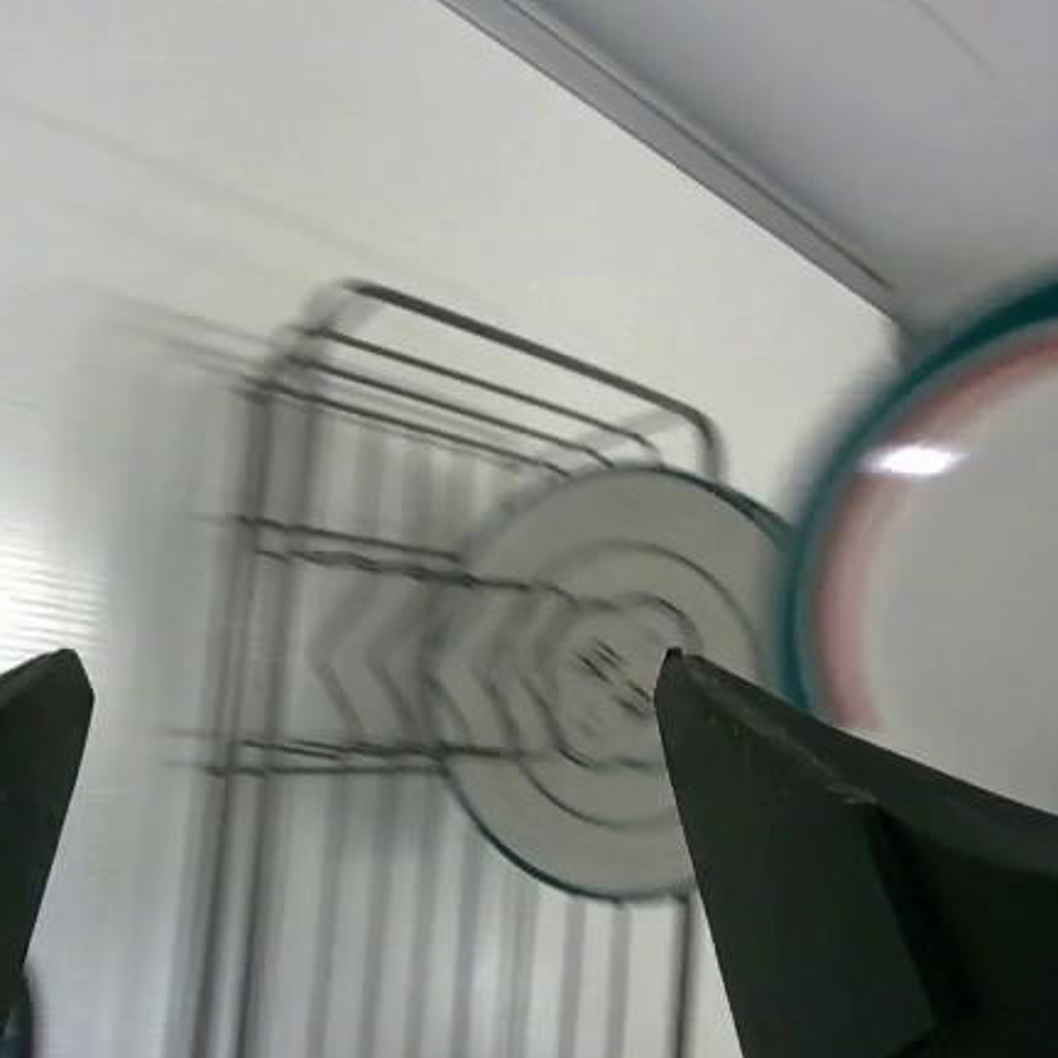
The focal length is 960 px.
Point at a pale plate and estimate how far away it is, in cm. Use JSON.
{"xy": [615, 564], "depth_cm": 46.2}
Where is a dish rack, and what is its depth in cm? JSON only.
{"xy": [383, 980], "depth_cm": 48.2}
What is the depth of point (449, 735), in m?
0.479
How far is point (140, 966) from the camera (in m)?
0.405
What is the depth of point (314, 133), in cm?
47.6
